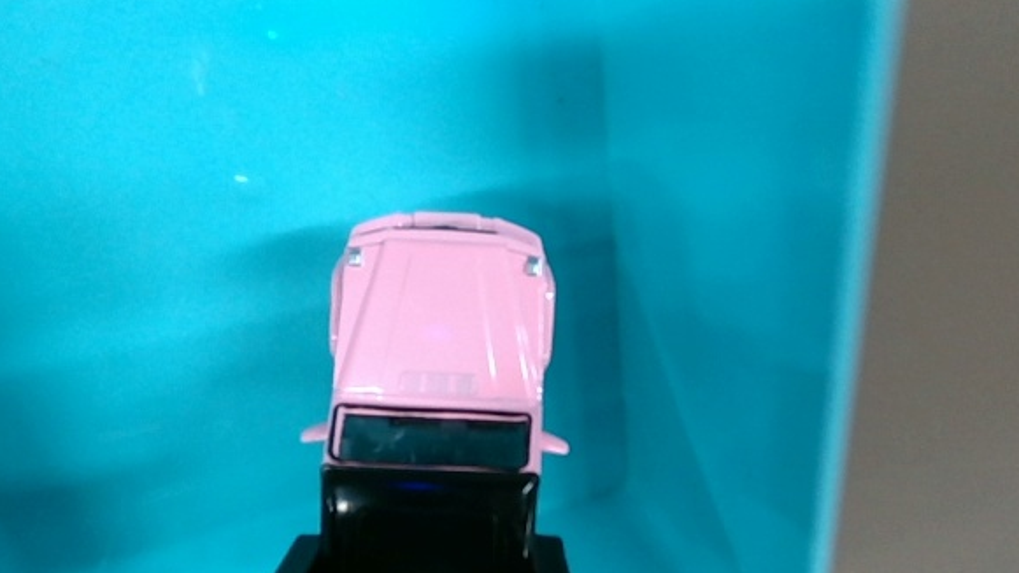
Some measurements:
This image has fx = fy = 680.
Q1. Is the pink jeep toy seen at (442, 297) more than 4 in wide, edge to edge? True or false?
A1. false

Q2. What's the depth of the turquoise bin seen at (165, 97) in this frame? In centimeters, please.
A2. Approximately 17.5 cm.

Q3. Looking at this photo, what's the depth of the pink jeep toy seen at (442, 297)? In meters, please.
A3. Around 0.150 m.

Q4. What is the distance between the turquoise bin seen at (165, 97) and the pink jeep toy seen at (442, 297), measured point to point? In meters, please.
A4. approx 0.094 m

